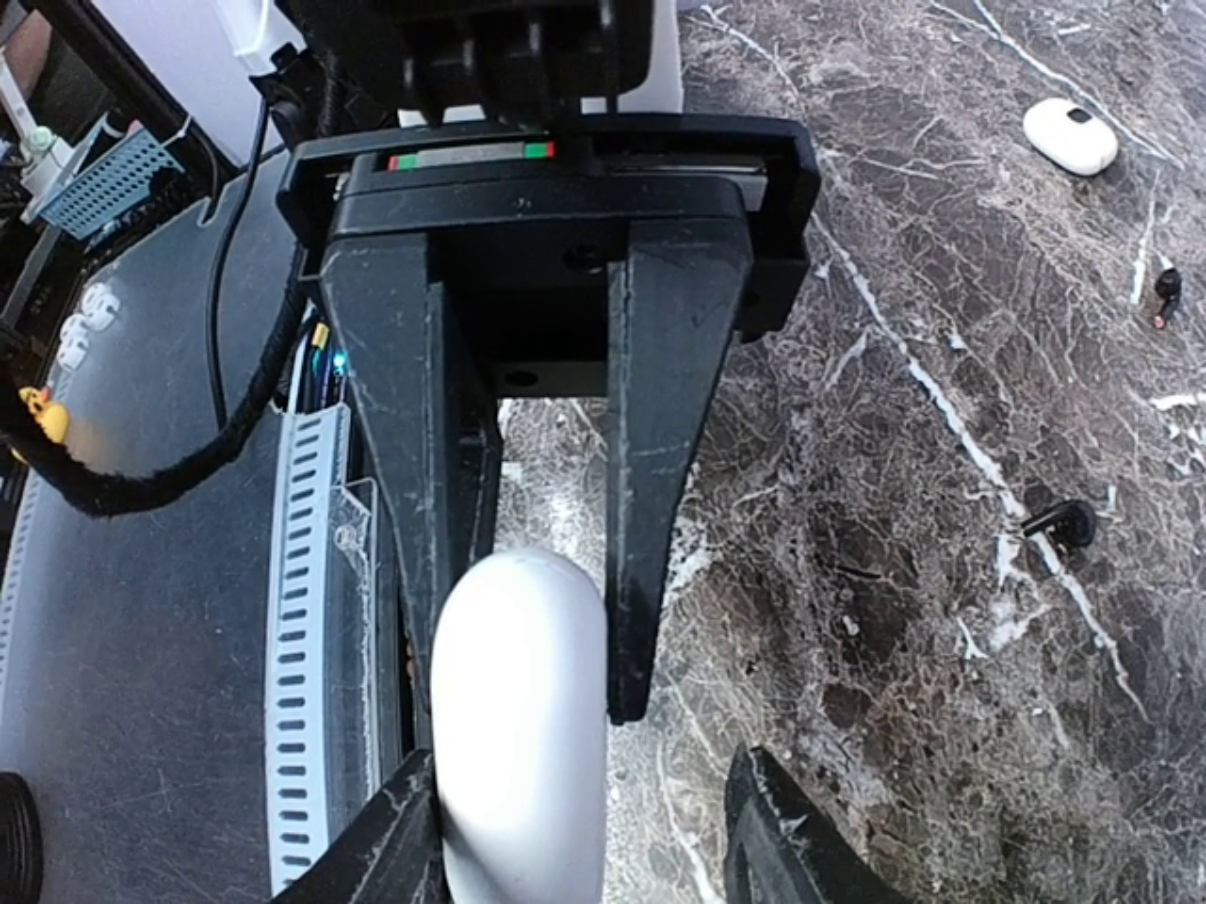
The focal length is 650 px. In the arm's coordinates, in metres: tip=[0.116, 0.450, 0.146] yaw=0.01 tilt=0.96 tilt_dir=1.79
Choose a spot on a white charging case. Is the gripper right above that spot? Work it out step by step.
White charging case: pixel (1065, 132)
Spot straight below the gripper: (587, 780)
Offset right in the image ≈ 0.234 m
Offset up in the image ≈ 0.267 m
Image right, in the arm's axes = (cos(yaw), sin(yaw)) = (cos(0.01), sin(0.01)) = (1.000, 0.010)
Image up, in the arm's axes = (-sin(yaw), cos(yaw)) = (-0.010, 1.000)
Move = offset right × image right + offset up × image up = 0.234 × (1.000, 0.010) + 0.267 × (-0.010, 1.000) = (0.231, 0.269) m
Target = tip + move = (0.116, 0.450) + (0.231, 0.269) = (0.347, 0.719) m
Distance to move = √(0.231² + 0.269²) = 0.355 m
Lined up (within 0.02 m)? 0.355 ≥ 0.02, so no
